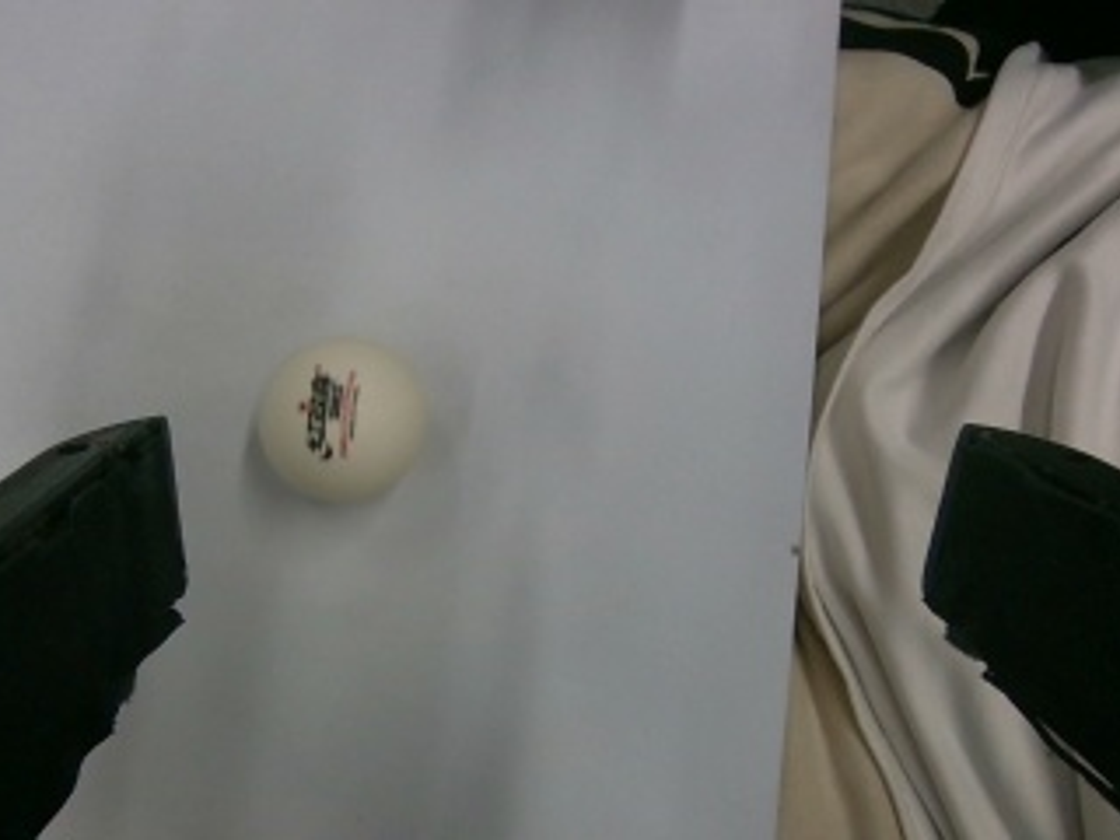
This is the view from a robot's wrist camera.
- the white table tennis ball located at (341, 421) aperture needed: 0.038m
